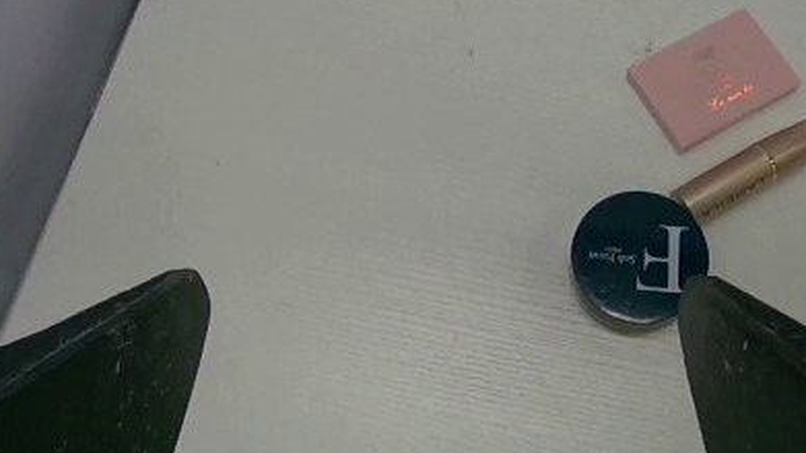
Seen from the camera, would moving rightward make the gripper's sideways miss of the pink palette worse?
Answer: no
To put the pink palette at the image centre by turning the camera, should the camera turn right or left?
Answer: right
